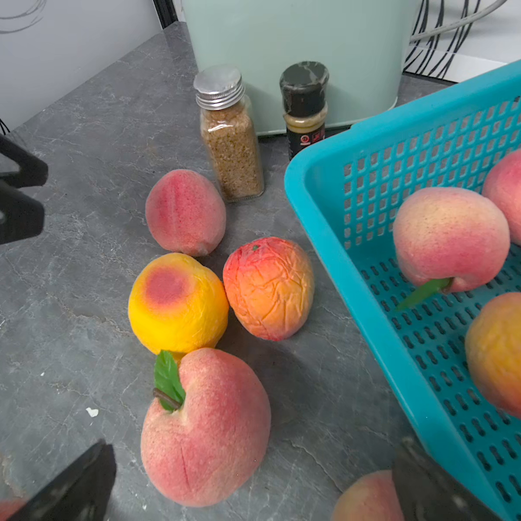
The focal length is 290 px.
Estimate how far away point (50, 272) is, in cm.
31.9
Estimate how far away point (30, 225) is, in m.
0.14
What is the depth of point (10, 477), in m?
0.22
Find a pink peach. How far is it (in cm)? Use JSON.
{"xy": [449, 226], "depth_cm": 18.8}
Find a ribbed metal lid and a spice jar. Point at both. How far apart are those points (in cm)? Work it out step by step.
Ribbed metal lid: pixel (217, 84), depth: about 24.1 cm
Spice jar: pixel (229, 136), depth: about 26.3 cm
Gap in the image plane: about 3.3 cm
Depth gap = 26.3 - 24.1 = 2.2 cm
Distance = sqrt(gap in the image plane^2 + depth gap^2) = sqrt(3.3^2 + 2.2^2) = 4.0 cm
